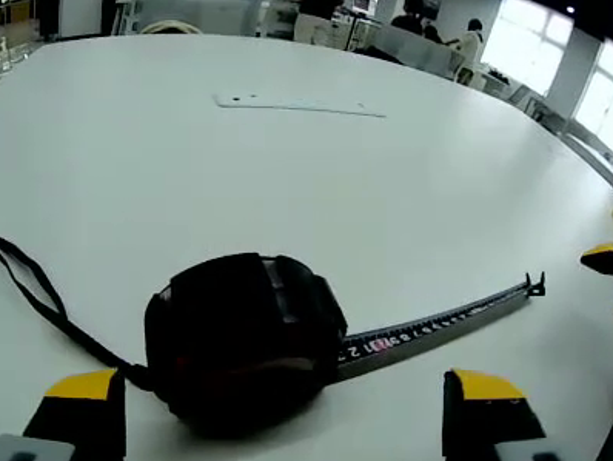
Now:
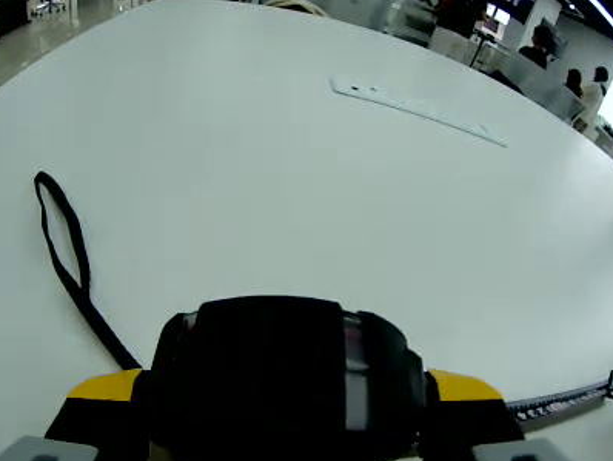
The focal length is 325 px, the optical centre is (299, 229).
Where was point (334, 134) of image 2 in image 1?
[229, 143]
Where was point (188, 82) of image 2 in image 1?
[93, 125]
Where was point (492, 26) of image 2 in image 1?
[362, 5]
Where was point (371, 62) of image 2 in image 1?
[249, 69]
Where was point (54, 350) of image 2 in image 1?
[55, 377]
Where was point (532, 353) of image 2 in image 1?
[444, 276]
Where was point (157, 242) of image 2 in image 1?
[111, 265]
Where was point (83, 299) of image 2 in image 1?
[65, 322]
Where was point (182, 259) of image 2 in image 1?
[135, 273]
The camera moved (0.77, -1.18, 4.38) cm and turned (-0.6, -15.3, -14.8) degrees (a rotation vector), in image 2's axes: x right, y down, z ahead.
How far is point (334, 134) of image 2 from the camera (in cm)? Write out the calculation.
Same point in image 1: (229, 143)
Lens distortion: small
With the camera's turn undone = (229, 143) rotated by (0.6, 15.3, 14.8) degrees = (340, 137)
Shift in x = 340 − 334 = 6 px, too small to triangulate
Depth by eye ≈ 29.8 cm
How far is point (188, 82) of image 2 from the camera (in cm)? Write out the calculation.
Same point in image 1: (93, 125)
Lens distortion: too large to triangulate
Depth by eye ≈ 31.7 cm
